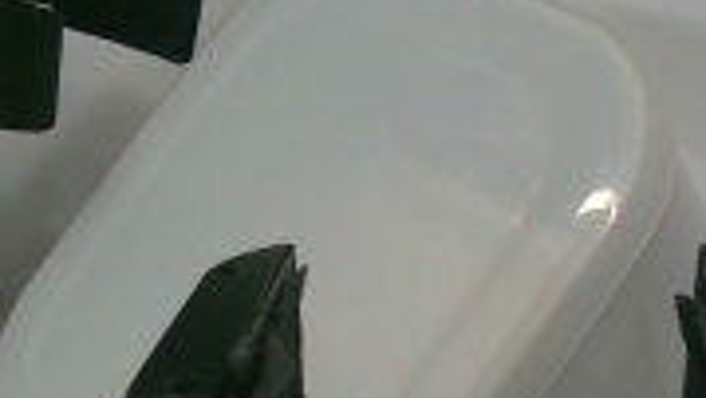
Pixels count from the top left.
What is the depth value of the box seen at (380, 305) (centimetres)? Roughly is fine.
13
Verify: pixel (404, 61) has smaller depth from the camera than pixel (459, 234). (Y/N)
N
Quick one: pixel (380, 313) or pixel (88, 17), which is farther out from the camera?
pixel (88, 17)
Compute the depth of pixel (400, 356) in camera coordinates. In centimetres, please. Roughly is fine.
12
distance from pixel (459, 234) to pixel (400, 356) (centimetres)? Roughly is fine.
2
what is distance between the box seen at (380, 305) and pixel (88, 17)
In centimetres, please. Roughly is fine.
14
